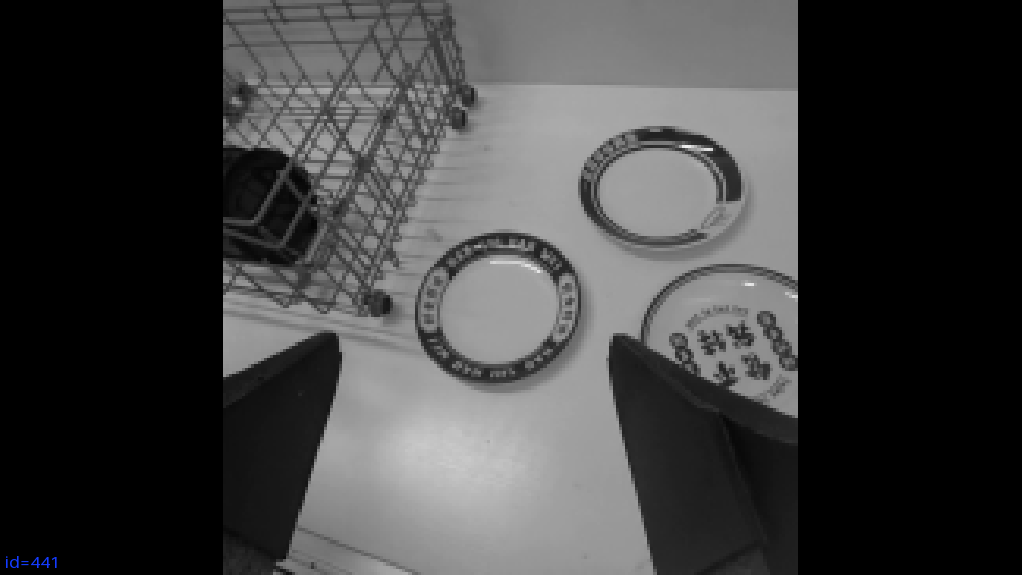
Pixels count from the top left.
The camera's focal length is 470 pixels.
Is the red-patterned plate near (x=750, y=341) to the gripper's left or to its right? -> Right
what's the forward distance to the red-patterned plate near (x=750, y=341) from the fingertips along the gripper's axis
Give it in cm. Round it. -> 19 cm
